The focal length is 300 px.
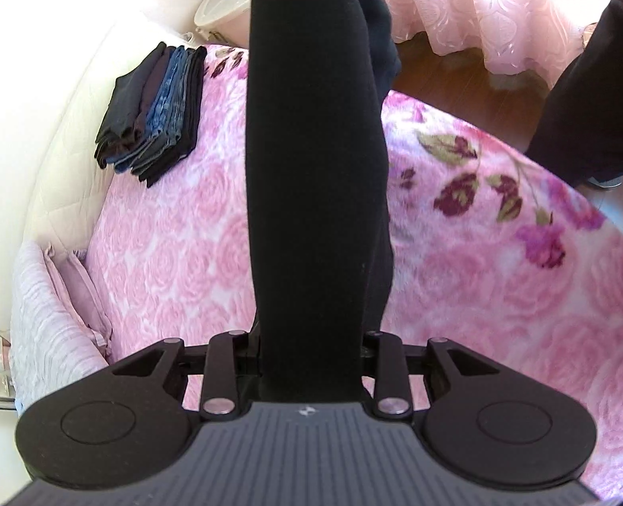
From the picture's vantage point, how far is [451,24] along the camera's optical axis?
28.82 inches

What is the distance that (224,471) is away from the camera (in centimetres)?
4.0

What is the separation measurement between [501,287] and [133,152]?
74.5cm

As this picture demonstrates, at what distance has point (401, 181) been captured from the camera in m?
0.367

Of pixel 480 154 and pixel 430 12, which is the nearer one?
pixel 480 154

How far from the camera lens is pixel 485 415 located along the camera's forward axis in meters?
0.050

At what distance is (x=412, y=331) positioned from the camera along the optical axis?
32.9cm

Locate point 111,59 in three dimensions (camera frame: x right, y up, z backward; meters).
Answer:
(-0.696, 0.674, -0.686)

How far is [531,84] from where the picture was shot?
73.9 centimetres

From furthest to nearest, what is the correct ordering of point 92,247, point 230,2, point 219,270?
point 92,247, point 230,2, point 219,270

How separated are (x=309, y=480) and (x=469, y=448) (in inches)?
1.23

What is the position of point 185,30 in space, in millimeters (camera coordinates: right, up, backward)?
(-486, 862, -826)

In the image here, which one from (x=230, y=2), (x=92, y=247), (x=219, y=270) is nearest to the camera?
(x=219, y=270)

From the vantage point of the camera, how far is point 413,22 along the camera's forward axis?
0.839 meters

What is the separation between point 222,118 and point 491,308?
60.7 centimetres

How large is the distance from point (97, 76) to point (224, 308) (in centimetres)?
94.3

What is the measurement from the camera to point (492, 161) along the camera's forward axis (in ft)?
1.001

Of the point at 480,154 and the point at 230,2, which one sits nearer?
the point at 480,154

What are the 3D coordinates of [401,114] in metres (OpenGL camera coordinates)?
(0.130, 0.198, -0.380)

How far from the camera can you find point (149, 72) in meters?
0.553

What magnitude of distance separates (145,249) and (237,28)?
0.718 meters

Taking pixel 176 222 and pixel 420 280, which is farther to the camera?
pixel 176 222

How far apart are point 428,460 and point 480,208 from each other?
33.2 cm
